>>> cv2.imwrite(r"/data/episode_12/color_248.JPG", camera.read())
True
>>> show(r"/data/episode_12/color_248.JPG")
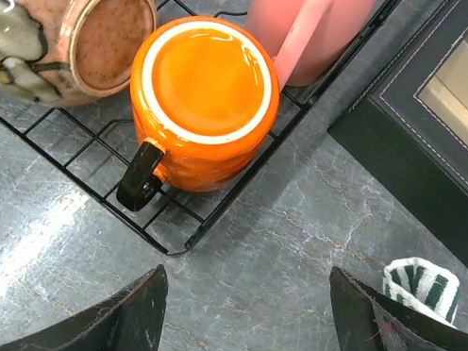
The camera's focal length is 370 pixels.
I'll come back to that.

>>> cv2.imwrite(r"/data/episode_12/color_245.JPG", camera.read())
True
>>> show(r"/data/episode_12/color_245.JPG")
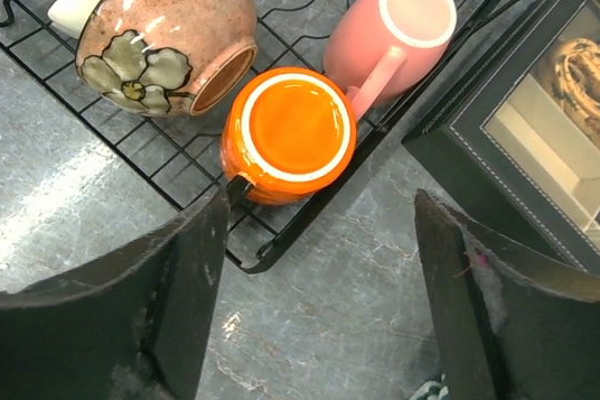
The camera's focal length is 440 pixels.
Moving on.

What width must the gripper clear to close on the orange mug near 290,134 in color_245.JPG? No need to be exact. 3 in
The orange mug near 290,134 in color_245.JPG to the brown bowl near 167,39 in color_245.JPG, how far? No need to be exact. 4 in
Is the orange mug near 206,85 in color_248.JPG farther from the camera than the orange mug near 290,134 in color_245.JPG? no
